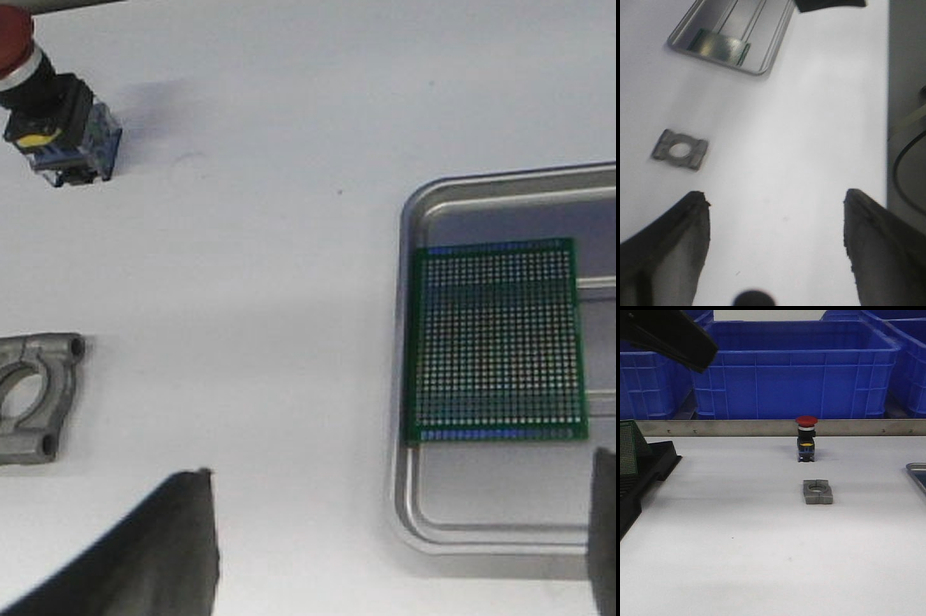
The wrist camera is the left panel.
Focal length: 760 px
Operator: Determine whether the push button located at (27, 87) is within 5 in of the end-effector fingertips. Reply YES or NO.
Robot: NO.
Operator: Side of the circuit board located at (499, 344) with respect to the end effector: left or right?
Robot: Right.
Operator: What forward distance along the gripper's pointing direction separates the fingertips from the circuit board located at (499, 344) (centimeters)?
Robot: ~15.2 cm.
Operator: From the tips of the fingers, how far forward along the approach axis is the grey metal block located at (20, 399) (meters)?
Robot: ~0.173 m.
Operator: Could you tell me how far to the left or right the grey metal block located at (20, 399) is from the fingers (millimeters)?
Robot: Left: 149 mm.
